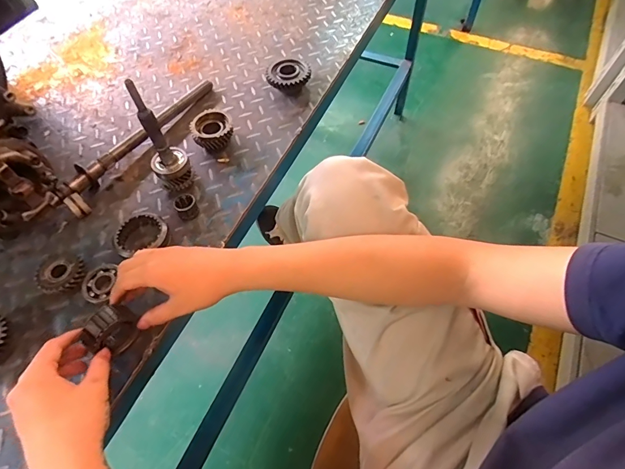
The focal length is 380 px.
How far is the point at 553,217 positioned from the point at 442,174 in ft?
1.262

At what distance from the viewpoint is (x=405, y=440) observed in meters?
0.447

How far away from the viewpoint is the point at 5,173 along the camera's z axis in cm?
45.0

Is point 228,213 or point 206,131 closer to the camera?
point 228,213

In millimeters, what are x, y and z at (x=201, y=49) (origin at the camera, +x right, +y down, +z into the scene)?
(-222, -370, 757)

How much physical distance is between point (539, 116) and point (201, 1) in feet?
4.189

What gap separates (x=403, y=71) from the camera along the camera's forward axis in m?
1.313

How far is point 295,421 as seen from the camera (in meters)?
1.012

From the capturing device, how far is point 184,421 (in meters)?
1.015

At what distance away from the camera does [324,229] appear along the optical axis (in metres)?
0.473

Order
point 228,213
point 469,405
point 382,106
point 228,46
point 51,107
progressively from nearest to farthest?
point 469,405
point 228,213
point 51,107
point 228,46
point 382,106

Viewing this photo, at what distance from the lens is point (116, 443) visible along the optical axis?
3.091 feet

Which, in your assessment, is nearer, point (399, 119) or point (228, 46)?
point (228, 46)

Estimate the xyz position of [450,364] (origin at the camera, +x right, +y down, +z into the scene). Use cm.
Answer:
(16.3, 15.4, 44.7)

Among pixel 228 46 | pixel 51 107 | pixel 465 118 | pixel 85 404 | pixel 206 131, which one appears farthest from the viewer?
pixel 465 118

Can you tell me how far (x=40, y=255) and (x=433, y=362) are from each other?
1.753ft

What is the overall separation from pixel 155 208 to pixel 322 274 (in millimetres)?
295

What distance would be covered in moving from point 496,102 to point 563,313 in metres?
1.370

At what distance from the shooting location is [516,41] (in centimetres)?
167.6

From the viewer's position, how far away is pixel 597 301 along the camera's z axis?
305 mm

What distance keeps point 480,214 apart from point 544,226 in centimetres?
20.3

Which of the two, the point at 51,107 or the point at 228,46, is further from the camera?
the point at 228,46

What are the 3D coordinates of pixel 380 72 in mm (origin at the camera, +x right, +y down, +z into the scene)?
(281, -665, 1554)
